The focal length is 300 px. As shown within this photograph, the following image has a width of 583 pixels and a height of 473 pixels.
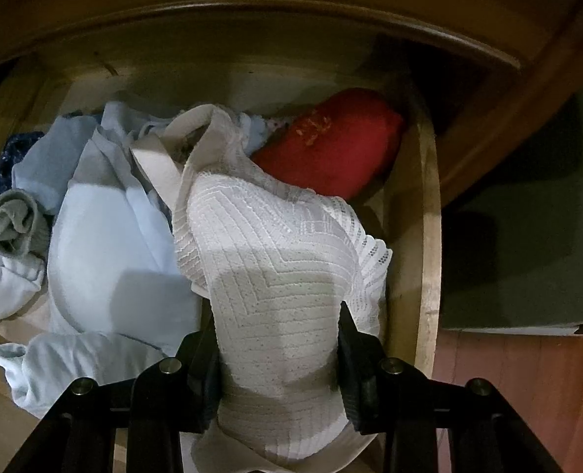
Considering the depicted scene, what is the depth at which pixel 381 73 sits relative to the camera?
0.23 m

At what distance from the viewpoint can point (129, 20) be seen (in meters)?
0.09

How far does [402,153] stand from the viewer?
184 millimetres

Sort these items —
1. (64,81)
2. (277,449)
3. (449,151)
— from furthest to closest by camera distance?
(64,81) > (449,151) > (277,449)

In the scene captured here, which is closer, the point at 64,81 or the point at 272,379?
the point at 272,379

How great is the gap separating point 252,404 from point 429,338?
0.09 metres

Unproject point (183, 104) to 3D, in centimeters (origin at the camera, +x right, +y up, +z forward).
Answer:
(-9.5, 11.7, 23.7)

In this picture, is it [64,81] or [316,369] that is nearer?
[316,369]

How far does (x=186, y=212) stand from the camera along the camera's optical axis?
0.370 feet

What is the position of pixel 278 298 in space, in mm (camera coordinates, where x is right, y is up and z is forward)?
(-4, -20, 96)

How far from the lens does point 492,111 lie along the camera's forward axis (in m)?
0.11

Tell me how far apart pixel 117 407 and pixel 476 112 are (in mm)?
183

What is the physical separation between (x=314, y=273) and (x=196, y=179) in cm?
5.7

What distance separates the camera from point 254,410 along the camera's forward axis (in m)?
0.09

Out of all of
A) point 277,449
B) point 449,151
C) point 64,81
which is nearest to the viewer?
point 277,449

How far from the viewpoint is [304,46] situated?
8.37 inches

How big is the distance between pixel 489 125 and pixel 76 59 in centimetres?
35.6

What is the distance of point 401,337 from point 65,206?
22.4 centimetres

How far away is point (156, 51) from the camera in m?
0.22

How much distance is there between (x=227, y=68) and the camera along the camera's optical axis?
24.5 cm

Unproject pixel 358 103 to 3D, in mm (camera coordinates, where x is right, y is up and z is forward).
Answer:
(44, 86, 180)

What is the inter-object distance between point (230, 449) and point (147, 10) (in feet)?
0.56

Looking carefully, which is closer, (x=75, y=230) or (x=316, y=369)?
(x=316, y=369)
